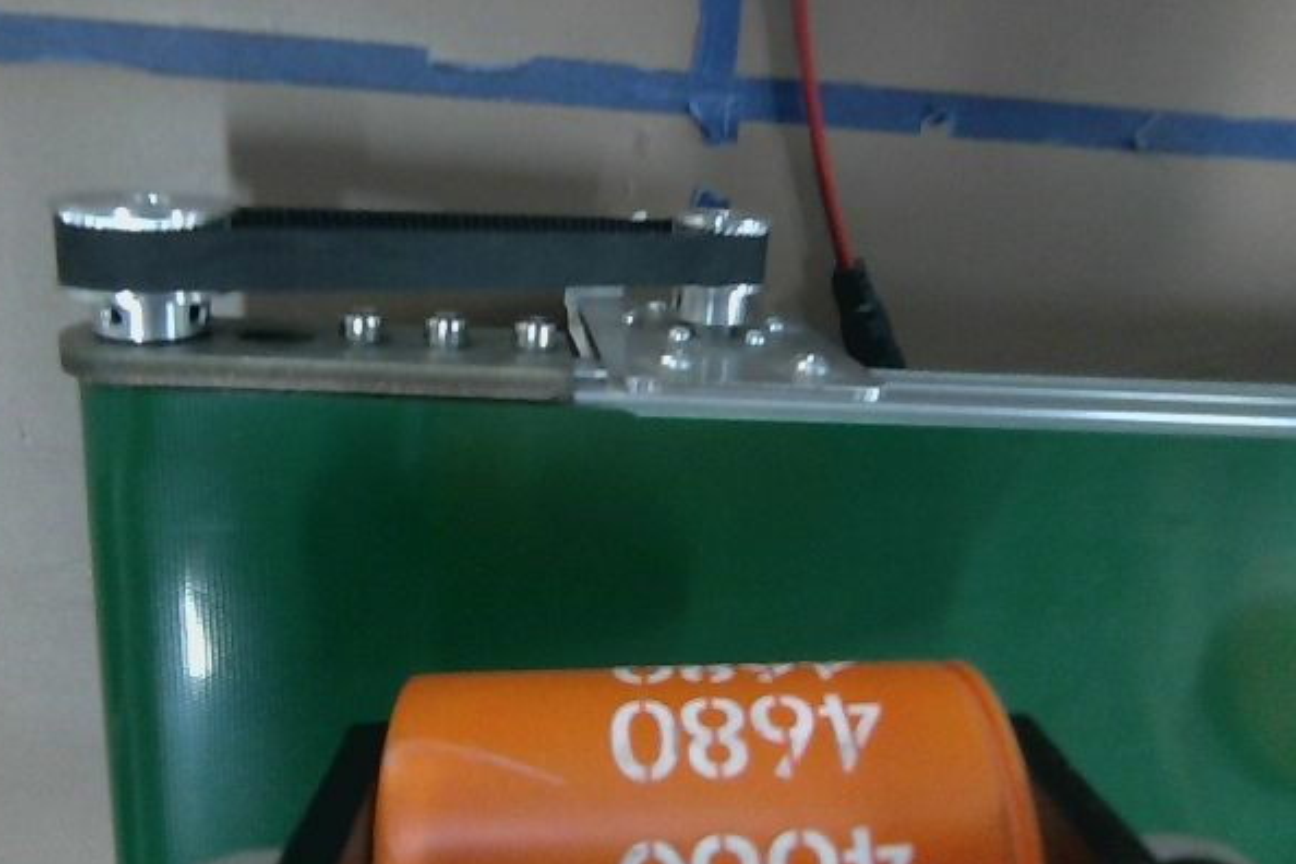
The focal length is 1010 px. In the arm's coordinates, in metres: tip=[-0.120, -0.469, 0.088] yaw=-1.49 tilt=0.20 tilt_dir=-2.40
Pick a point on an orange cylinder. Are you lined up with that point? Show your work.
Orange cylinder: pixel (808, 784)
Spot straight below the gripper: (655, 665)
Gap right in the picture: about 0.007 m
Gap up in the picture: about 0.023 m (measured parallel to the ground, though from here the point appears below the landing spot)
Picture right, in the arm's axes = (cos(yaw), sin(yaw)) = (cos(-1.49), sin(-1.49)) = (0.081, -0.997)
Picture up, in the arm's axes = (-sin(yaw), cos(yaw)) = (0.997, 0.081)
Move = gap right * picture right + gap up * picture up = 0.007 * (0.081, -0.997) + 0.023 * (0.997, 0.081) = (0.023, -0.005) m
Goal = tip + move = (-0.120, -0.469) + (0.023, -0.005) = (-0.097, -0.474) m
Distance to move = sqrt(0.023^2 + (-0.005)^2) = 0.024 m
Lined up (within 0.02 m)? 0.024 >= 0.02, so no
